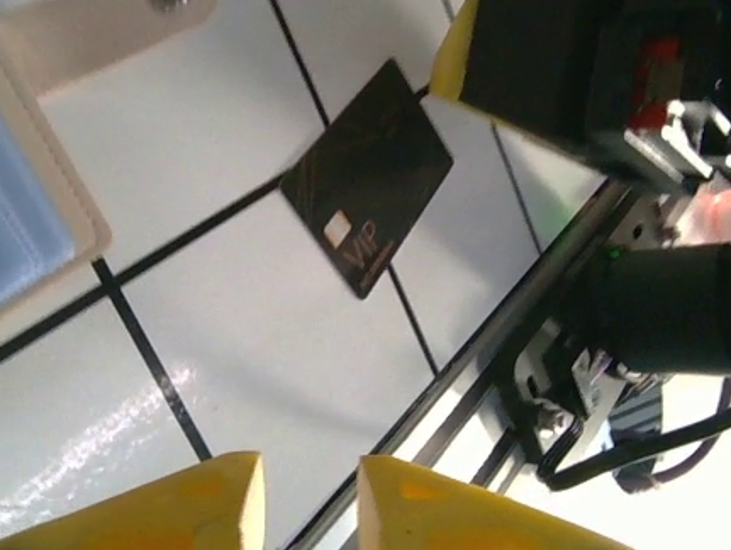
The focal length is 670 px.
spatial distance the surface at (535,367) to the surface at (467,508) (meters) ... 0.236
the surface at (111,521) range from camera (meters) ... 0.070
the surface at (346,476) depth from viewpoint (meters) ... 0.229
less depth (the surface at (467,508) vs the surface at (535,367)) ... surface at (467,508)
